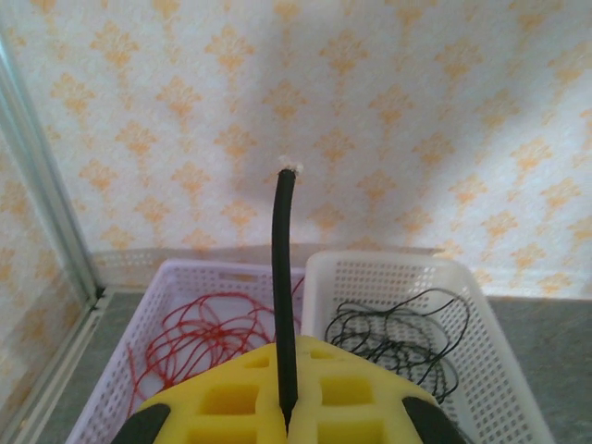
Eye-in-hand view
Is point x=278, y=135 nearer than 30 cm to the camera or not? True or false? false
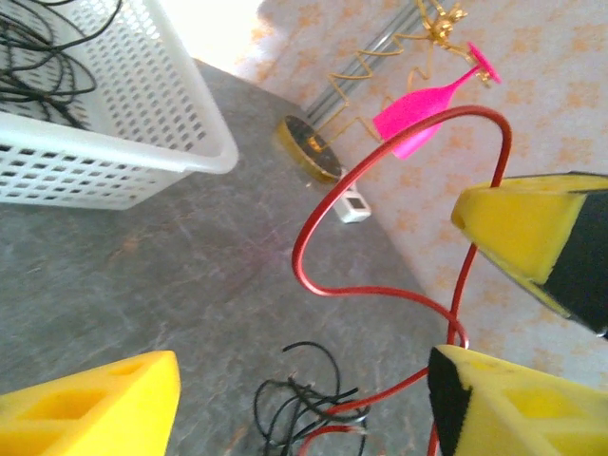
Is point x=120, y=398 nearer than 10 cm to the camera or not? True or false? true
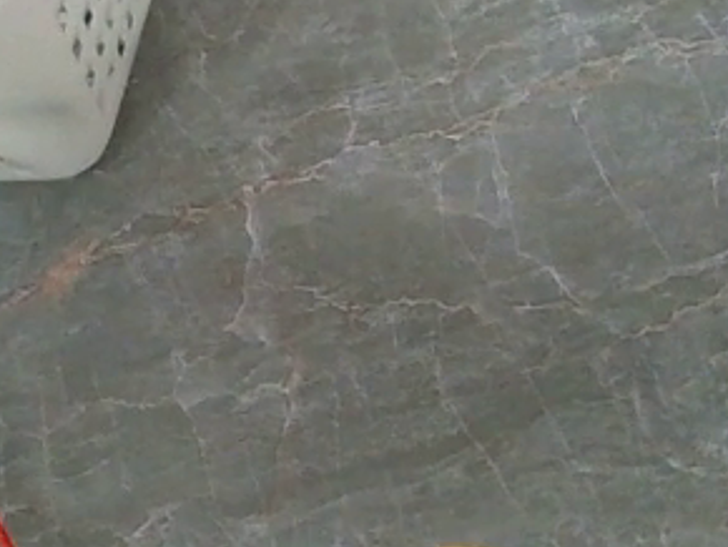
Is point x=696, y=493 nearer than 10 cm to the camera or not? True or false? false
